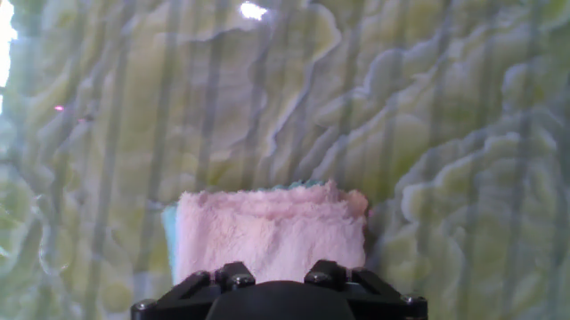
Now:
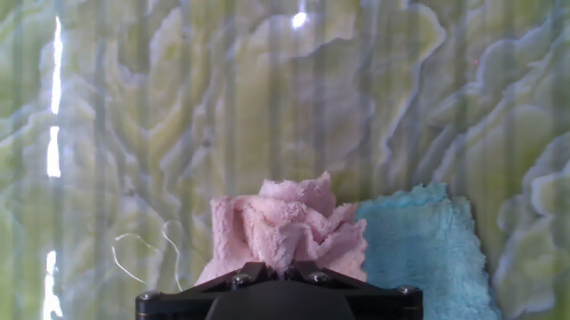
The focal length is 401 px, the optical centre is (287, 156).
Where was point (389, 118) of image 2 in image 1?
[278, 113]
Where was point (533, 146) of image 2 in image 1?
[409, 154]
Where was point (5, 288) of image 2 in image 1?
out of view
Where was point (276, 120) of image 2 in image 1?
[166, 102]
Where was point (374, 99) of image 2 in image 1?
[266, 92]
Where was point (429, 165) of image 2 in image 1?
[311, 163]
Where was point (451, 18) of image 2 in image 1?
[348, 22]
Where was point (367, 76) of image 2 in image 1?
[261, 69]
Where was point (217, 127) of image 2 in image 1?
[103, 102]
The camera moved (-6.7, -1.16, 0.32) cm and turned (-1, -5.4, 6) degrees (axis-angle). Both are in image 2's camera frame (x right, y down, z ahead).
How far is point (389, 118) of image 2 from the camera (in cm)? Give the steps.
Same point in image 1: (278, 113)
Lens distortion: small
With the camera's turn undone = (278, 113) rotated by (1, 5.4, -6) degrees = (311, 105)
Parallax in x = 311 − 389 = -78 px
Pixels from centre = 311 − 287 = 24 px
Depth = (focal length × move right − pixels from centre × move ahead) ÷ parallax = (401 × (-6.7) − 24 × 0.32) ÷ (-78) = (-2686.7 − 7.68) ÷ (-78) = -2694.38 ÷ (-78) = 34.5 cm
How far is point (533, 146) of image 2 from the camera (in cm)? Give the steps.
Same point in image 1: (409, 154)
Lens distortion: small
With the camera's turn undone = (409, 154) rotated by (1, 5.4, -6) degrees = (450, 132)
Parallax in x = 450 − 533 = -83 px
Pixels from centre = 450 − 287 = 163 px
Depth = (focal length × move right − pixels from centre × move ahead) ÷ parallax = (401 × (-6.7) − 163 × 0.32) ÷ (-83) = (-2686.7 − 52.16) ÷ (-83) = -2738.86 ÷ (-83) = 33.0 cm
